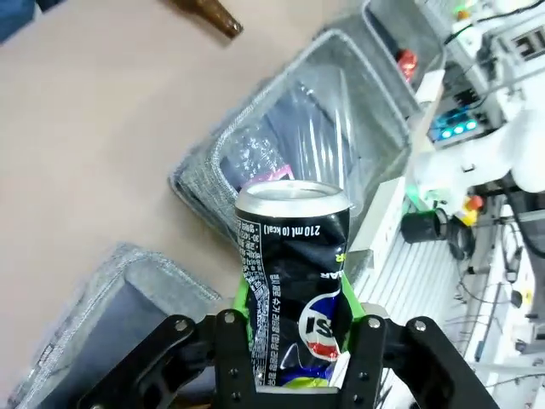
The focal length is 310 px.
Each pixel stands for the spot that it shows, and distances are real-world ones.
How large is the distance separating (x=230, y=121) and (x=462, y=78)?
1716 mm

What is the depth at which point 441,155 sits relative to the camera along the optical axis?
72.5 centimetres

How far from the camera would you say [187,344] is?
0.098 m

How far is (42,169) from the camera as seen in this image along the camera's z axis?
10.60 inches

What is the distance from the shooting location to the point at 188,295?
0.996 ft

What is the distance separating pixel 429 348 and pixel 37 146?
0.381 metres

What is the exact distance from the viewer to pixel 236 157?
384 mm

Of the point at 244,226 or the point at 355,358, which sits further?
the point at 244,226

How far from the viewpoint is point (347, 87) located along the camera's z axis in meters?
0.437

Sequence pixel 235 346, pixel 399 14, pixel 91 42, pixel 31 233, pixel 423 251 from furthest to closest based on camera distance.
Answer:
pixel 423 251 → pixel 399 14 → pixel 91 42 → pixel 31 233 → pixel 235 346

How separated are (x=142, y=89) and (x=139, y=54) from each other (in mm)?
54

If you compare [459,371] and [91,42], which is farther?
[91,42]

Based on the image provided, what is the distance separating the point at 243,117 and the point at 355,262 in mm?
216

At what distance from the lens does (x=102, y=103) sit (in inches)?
12.23

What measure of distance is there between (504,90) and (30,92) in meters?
2.019

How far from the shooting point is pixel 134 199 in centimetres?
32.0

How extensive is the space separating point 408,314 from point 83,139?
78.5cm

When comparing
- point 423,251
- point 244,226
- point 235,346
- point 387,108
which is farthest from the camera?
point 423,251

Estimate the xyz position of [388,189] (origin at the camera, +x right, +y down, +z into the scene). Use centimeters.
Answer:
(16.5, -2.8, 41.9)

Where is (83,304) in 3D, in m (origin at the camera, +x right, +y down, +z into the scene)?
(-0.201, 0.101, 0.274)

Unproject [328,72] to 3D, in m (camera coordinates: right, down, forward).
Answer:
(0.083, -0.205, 0.427)

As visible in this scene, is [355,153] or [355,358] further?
[355,153]

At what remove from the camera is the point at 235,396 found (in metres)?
0.077
